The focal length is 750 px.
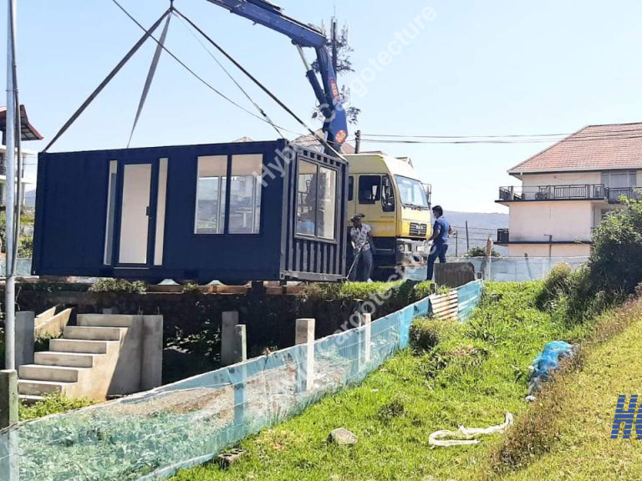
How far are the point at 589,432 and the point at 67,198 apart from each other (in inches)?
460

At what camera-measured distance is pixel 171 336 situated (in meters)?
16.5

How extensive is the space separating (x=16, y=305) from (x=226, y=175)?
7.05 meters

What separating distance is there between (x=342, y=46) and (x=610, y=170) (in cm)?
1951

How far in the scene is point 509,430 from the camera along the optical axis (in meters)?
8.08

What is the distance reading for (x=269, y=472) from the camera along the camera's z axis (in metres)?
8.14

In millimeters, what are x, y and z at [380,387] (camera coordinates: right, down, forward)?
(890, 2182, 11148)

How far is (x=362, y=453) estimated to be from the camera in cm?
863

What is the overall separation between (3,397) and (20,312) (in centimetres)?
794

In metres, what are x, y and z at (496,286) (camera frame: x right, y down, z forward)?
(3.89, 1.03, 16.50)

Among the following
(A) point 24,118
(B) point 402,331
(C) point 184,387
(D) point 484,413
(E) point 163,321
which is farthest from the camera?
(A) point 24,118

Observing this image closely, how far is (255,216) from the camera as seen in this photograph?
13596mm

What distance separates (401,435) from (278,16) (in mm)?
12699

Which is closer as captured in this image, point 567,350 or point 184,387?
point 184,387

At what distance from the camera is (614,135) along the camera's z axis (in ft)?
151

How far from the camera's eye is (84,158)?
15370mm

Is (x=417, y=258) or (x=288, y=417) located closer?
(x=288, y=417)

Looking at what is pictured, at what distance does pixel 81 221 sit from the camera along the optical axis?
15.3 metres

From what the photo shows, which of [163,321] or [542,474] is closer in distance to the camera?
[542,474]

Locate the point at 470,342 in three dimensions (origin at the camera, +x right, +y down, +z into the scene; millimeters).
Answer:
(2545, 1746, 12732)

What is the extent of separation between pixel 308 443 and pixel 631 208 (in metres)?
9.92

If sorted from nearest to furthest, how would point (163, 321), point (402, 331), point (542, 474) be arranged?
point (542, 474) < point (402, 331) < point (163, 321)

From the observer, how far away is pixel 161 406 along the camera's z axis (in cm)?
756
